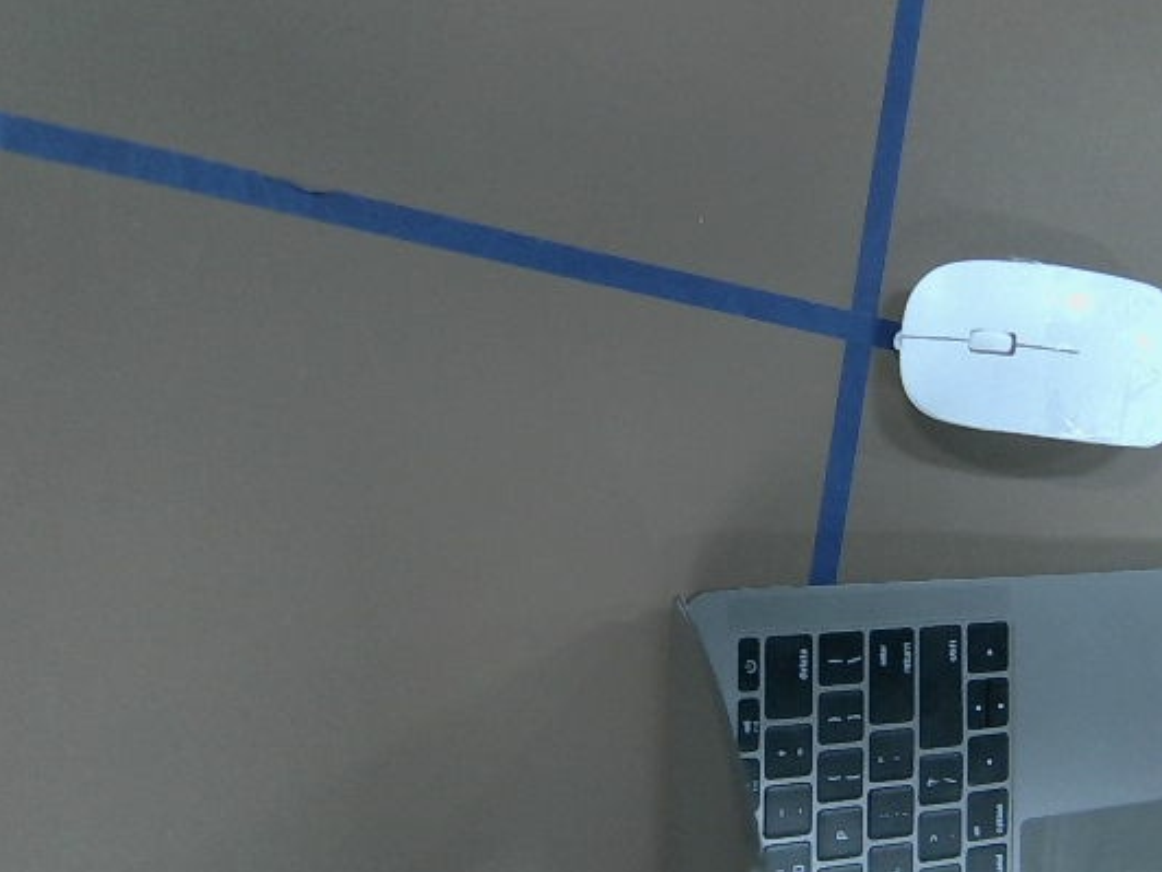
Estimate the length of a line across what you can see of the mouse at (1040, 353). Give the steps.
Real size: about 5.8 cm
Opposite edges: (1030, 433), (1052, 264)
Size in pixels = sqrt((1052 - 1030)^2 + (433 - 264)^2) = 170 px
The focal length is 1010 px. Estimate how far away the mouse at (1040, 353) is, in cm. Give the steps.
Depth = focal length * real size / size in pixels = 1010 * 5.8 / 170 = 34.5 cm
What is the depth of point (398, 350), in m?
0.304
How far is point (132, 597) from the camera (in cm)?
28.4
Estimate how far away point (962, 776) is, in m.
0.345
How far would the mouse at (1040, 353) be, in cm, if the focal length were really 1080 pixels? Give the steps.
Depth = focal length * real size / size in pixels = 1080 * 5.8 / 170 = 36.8 cm
